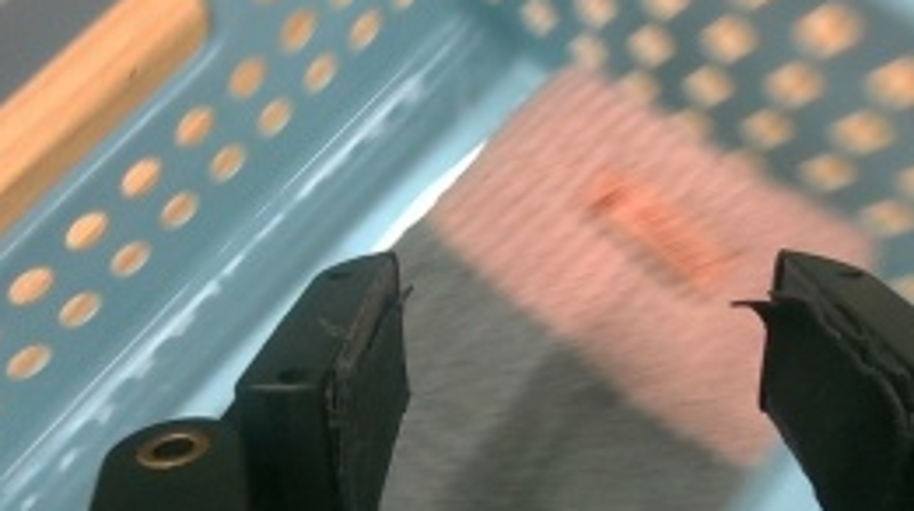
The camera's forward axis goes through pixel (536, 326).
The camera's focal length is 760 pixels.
<question>The camera defines the axes x forward, y left, z up. What's the position of the orange label relative to it in cm?</question>
<answer>(15.8, -2.1, 2.4)</answer>
